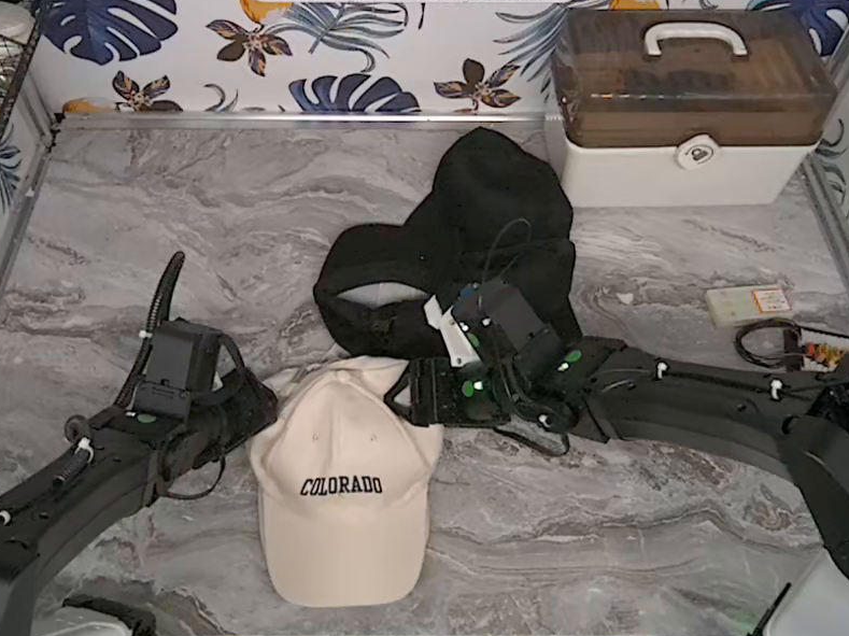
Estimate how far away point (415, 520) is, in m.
0.834
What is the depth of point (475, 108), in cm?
127.6
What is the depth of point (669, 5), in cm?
111.2
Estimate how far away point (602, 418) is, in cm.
63.8
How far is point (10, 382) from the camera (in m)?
0.980
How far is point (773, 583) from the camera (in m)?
0.825
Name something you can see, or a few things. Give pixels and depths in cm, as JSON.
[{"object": "brown lid storage box", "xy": [730, 107], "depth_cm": 104.5}]
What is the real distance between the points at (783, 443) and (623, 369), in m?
0.159
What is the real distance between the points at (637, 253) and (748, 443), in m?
0.573
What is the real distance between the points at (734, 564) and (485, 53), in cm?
72.7
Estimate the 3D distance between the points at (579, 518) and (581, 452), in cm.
7.4
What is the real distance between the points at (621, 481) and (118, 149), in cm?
83.4
